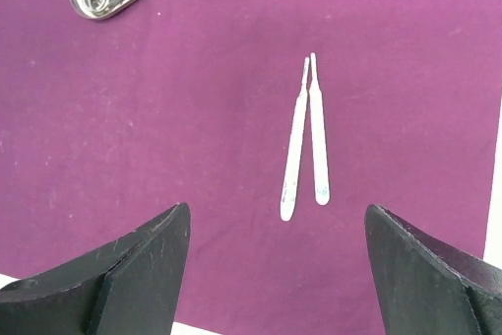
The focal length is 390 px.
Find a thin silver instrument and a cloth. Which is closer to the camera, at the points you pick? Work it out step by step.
Thin silver instrument: pixel (290, 178), depth ≈ 32.3 cm
Cloth: pixel (98, 124), depth ≈ 37.8 cm
Compare the depths: 32.3 < 37.8
Answer: thin silver instrument
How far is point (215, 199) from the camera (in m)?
0.34
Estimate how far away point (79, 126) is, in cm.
38.4
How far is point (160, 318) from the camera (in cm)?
11.3
